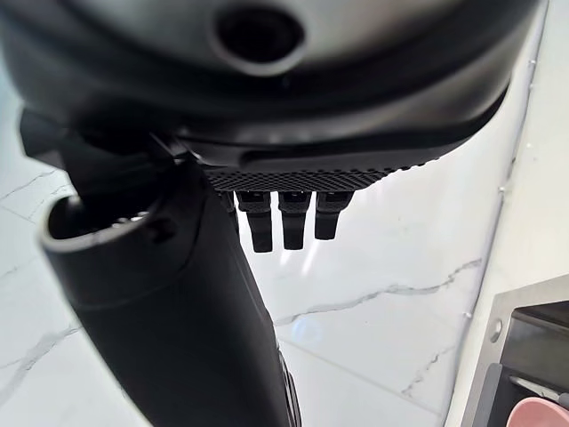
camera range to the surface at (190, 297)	2.1 in.
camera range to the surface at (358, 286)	20.2 in.
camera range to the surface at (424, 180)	20.3 in.
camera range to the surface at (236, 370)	2.4 in.
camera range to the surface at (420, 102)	2.1 in.
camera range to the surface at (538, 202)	16.3 in.
